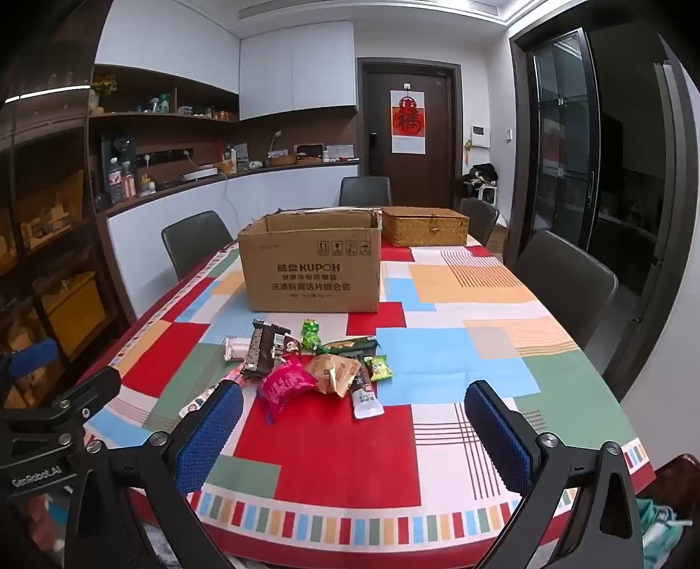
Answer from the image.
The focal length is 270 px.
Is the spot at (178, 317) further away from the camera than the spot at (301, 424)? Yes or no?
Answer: Yes
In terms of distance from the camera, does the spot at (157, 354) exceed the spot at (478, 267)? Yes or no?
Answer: No
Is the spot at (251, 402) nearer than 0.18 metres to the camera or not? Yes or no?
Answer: No
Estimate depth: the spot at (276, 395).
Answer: Estimated at 0.27 metres.
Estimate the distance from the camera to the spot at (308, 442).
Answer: The camera is 0.25 metres from the spot at (308, 442).
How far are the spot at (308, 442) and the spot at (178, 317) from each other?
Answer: Around 0.39 metres, point to point.
